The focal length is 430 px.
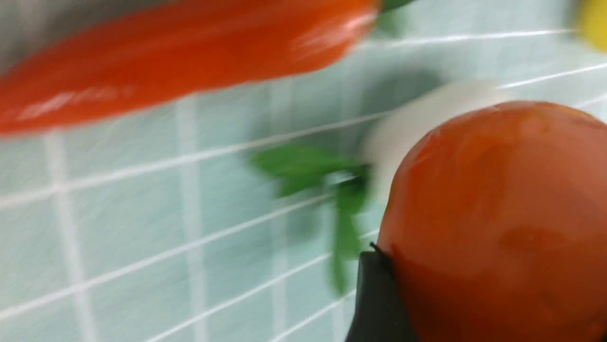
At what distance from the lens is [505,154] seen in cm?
9.1

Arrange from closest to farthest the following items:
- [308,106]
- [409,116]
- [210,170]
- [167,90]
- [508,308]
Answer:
[508,308], [167,90], [210,170], [308,106], [409,116]

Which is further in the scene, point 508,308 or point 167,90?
point 167,90

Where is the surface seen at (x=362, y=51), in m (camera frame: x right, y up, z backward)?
(0.031, 0.069, -0.237)

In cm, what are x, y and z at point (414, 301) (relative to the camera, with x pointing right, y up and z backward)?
(2.5, -2.9, -10.0)

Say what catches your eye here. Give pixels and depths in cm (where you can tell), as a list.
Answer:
- persimmon (497,213): 8.8 cm
- red-orange carrot (180,61): 14.4 cm
- blurred white vegetable (427,121)

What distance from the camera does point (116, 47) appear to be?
5.26 inches

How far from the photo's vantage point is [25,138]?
0.474 ft

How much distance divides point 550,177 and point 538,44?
353 millimetres

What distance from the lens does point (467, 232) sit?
9.1 cm

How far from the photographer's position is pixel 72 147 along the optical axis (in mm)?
155

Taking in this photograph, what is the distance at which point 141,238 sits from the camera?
18.2 centimetres

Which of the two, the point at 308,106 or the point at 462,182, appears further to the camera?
the point at 308,106

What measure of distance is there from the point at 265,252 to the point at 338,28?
122 millimetres

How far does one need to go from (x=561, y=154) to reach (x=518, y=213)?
0.016 m

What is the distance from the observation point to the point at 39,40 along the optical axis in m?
0.138

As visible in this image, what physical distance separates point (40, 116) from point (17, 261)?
0.059 metres

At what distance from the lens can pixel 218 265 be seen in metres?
0.212
